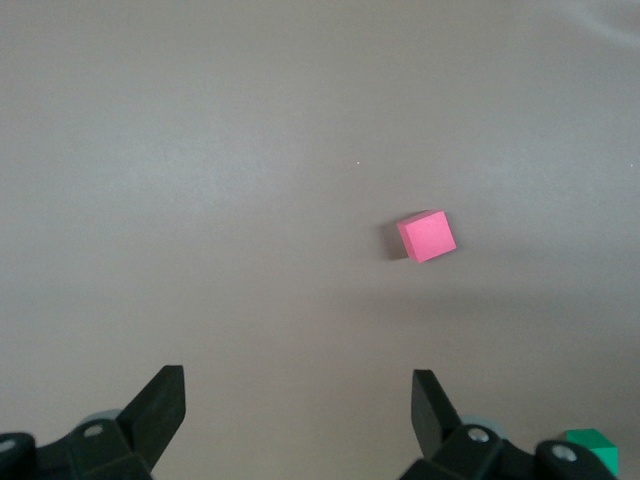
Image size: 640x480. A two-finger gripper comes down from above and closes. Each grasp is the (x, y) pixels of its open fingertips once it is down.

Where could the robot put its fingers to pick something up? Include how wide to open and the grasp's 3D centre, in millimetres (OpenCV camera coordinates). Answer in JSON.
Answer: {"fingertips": [[415, 207], [435, 261]], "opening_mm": 89, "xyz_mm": [156, -15, 588]}

